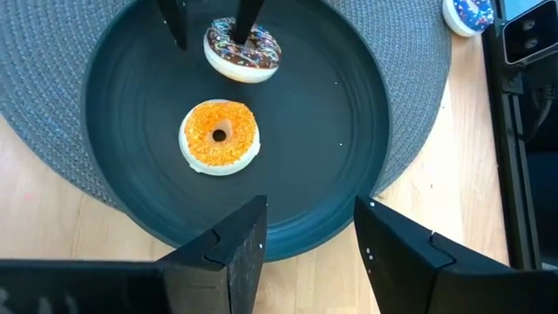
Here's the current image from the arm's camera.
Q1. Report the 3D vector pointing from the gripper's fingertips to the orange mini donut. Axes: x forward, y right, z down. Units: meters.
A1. (0.062, -0.048, -0.036)

